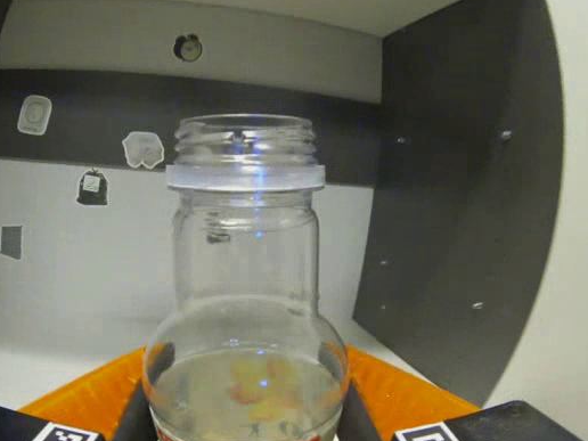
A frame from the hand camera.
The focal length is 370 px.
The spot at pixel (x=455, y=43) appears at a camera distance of 29.4 cm.
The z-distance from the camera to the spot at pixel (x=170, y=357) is 9.5 cm.
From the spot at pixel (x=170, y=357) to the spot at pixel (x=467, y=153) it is 29.6 cm.
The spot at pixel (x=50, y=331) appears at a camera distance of 31.9 cm.
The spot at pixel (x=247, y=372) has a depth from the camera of 9.1 cm.
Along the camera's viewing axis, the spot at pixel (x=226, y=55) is 36.2 cm out.
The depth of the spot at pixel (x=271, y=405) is 8.9 cm.
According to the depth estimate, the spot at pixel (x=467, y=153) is 29.3 cm from the camera.
